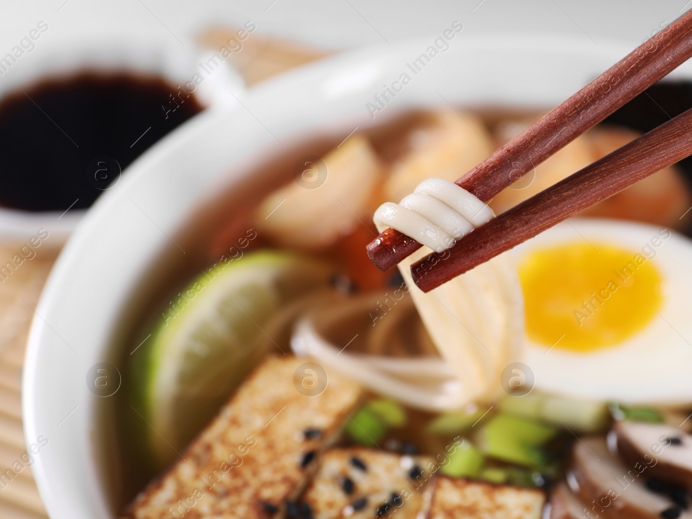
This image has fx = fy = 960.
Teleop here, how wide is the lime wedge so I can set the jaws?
21 mm wide.
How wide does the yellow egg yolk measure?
28 mm or so.
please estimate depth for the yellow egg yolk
Around 197 mm.
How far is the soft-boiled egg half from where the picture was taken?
It's roughly 195 mm from the lens.
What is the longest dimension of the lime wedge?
Roughly 45 mm at its longest.
